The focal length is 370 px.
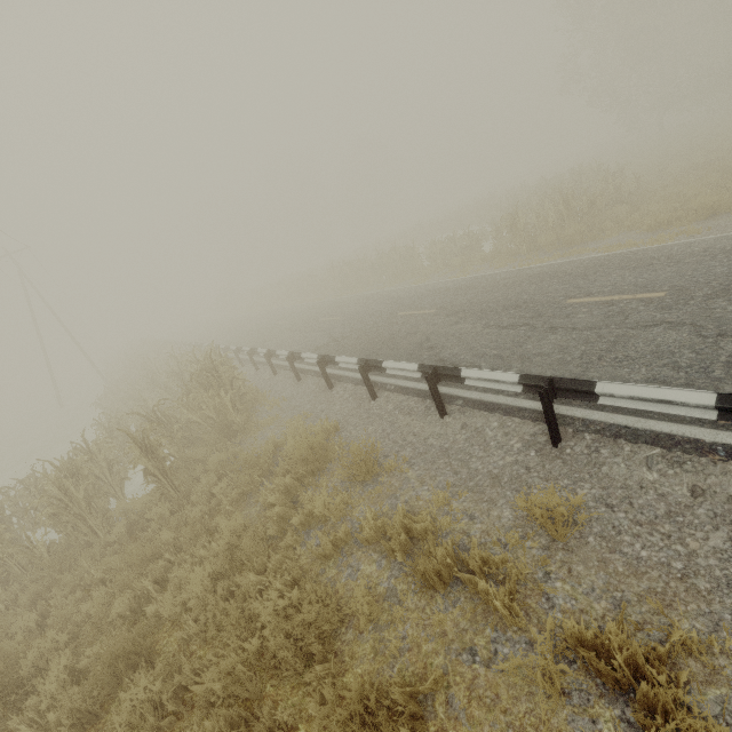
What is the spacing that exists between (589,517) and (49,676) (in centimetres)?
654

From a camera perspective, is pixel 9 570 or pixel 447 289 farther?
pixel 447 289

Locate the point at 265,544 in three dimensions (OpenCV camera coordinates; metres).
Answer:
(-1.43, 2.55, 5.22)

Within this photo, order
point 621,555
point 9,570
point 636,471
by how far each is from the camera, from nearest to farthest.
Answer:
1. point 621,555
2. point 636,471
3. point 9,570

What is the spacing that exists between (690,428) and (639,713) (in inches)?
114

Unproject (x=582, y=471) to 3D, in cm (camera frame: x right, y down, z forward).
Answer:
(253, 124, 427)

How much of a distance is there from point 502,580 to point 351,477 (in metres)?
2.47

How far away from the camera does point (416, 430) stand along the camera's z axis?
21.0 feet

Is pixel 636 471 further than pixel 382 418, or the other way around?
pixel 382 418

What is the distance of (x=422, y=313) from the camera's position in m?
11.7

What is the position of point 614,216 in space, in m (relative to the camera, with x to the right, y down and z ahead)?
(9.22, -5.53, 13.57)

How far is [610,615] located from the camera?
2.94 m

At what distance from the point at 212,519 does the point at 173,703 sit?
126 inches

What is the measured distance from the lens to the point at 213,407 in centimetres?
952

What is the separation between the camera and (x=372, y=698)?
2.90 m

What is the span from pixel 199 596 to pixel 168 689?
1.03 m

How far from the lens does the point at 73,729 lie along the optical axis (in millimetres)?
3914

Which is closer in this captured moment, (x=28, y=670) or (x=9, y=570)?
(x=28, y=670)

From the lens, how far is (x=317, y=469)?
6.55 metres

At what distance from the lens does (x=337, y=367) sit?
10609 millimetres

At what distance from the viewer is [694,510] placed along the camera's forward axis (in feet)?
11.2

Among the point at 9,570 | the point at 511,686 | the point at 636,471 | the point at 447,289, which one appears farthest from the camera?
the point at 447,289
